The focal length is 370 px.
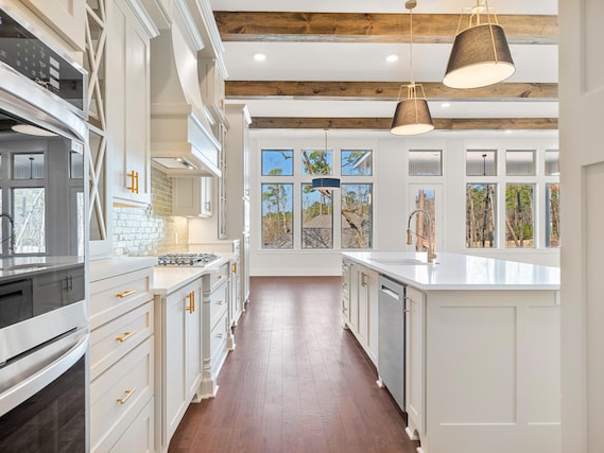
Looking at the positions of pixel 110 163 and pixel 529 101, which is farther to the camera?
pixel 529 101

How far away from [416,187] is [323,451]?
25.6ft

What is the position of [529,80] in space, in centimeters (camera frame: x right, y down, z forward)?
(347, -224, 566)

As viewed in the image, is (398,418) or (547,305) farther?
(398,418)

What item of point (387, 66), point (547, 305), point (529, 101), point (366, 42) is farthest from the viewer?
point (529, 101)

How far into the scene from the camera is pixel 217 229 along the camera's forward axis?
167 inches

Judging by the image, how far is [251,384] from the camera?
276cm

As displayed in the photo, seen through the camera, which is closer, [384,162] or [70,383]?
[70,383]

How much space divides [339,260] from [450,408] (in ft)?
23.0

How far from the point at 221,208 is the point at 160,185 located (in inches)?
52.1

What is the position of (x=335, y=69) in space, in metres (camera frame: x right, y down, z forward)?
(0.46, -2.16, 5.04)

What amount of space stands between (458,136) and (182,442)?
868 centimetres

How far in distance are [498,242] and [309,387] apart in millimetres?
7856

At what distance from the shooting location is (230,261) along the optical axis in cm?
365

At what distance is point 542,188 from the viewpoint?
8.97 meters

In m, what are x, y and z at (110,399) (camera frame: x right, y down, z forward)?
(-0.69, 0.62, 1.30)

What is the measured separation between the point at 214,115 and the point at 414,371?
3059mm

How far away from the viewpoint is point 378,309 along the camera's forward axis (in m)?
2.72

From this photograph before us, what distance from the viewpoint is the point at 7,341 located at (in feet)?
2.23

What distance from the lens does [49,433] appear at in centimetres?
81

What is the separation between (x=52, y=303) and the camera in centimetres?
83

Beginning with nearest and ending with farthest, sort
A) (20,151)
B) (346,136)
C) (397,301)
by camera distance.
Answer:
(20,151), (397,301), (346,136)

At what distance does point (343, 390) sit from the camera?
266cm
